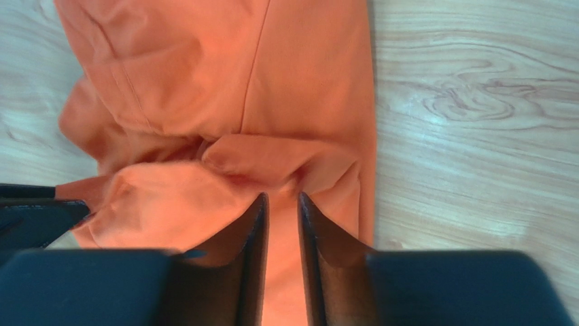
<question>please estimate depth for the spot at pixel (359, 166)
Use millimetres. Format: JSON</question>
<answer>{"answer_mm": 177}</answer>
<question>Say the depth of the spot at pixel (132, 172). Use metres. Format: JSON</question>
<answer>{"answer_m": 0.192}</answer>
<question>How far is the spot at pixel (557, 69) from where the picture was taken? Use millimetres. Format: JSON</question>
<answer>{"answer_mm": 146}</answer>
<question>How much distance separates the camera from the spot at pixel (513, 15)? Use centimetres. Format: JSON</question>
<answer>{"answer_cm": 14.4}</answer>
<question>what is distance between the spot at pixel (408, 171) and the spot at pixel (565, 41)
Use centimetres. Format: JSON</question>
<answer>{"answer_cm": 9.7}</answer>
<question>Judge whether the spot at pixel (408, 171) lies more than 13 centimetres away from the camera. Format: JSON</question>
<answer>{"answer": true}</answer>
